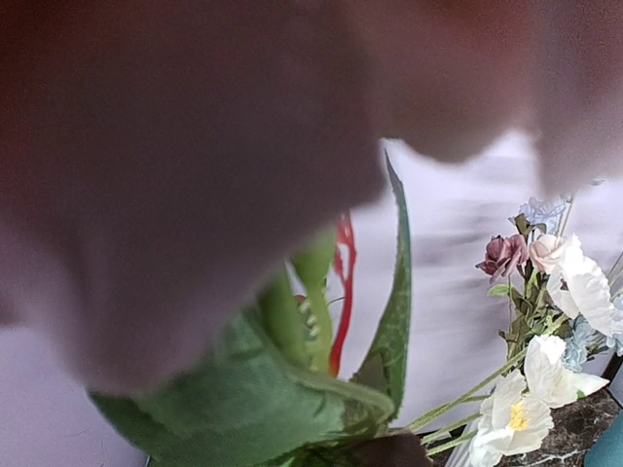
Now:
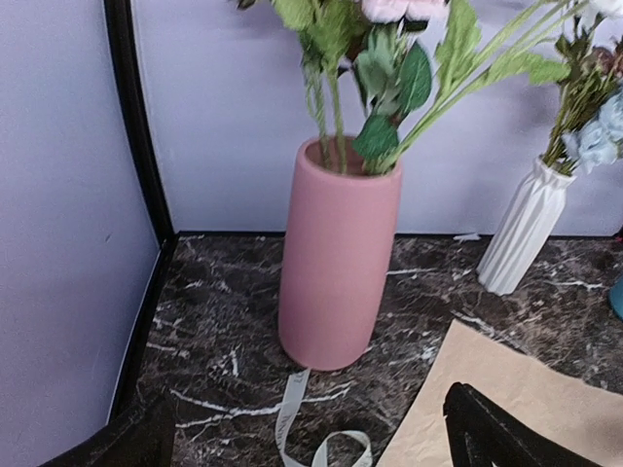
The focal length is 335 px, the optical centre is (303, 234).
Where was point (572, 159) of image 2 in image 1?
hidden
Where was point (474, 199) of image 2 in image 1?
[439, 407]
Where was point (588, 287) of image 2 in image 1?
[562, 458]
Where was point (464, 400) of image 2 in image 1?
on the gripper
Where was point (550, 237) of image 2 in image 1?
hidden
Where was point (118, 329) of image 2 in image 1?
out of view
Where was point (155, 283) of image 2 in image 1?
out of view
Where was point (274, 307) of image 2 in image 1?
out of view
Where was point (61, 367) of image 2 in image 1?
out of view
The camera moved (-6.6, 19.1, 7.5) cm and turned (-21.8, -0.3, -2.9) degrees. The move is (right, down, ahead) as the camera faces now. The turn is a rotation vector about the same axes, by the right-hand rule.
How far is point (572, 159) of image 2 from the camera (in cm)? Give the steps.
Same point in image 1: hidden, so can't triangulate
Depth ≈ 32.2 cm
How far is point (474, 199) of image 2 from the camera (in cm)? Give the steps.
Same point in image 1: (439, 407)
Lens distortion: too large to triangulate
Depth ≈ 58.5 cm
